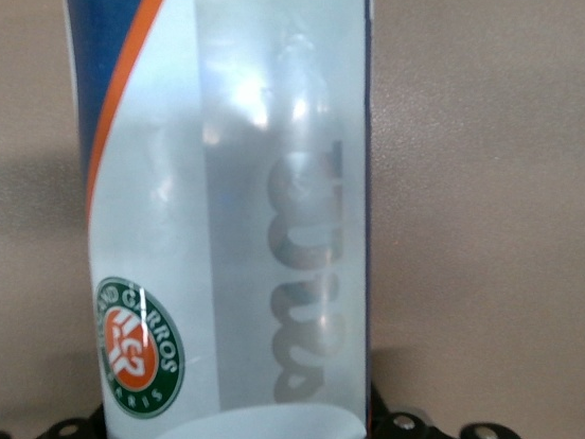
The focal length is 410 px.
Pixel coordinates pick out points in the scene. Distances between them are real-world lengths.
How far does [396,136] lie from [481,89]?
0.108 feet

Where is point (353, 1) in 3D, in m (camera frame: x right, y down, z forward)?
(0.012, -0.044, 0.084)

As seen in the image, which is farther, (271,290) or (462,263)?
(462,263)

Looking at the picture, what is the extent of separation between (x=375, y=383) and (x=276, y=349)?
91 millimetres

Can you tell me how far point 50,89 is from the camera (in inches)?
5.29

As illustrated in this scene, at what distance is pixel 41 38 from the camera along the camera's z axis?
0.433 feet

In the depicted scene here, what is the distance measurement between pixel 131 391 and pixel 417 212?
0.108 metres

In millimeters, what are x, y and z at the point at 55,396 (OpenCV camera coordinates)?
(-90, 67, 150)

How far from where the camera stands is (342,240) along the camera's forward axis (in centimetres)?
8.9

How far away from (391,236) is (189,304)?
3.59 inches

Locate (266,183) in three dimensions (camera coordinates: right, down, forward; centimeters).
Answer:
(-0.5, -0.7, 8.0)

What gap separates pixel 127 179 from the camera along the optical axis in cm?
8.0

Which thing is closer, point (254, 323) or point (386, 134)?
point (254, 323)

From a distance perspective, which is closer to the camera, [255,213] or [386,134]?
[255,213]

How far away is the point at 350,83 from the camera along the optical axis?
8.5 centimetres

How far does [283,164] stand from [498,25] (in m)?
0.107

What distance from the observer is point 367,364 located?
0.112 m

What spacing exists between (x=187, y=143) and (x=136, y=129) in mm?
10

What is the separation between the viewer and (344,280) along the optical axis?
0.090 metres

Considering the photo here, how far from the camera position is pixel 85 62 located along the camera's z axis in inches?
3.17

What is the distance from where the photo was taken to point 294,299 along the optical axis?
0.083 meters
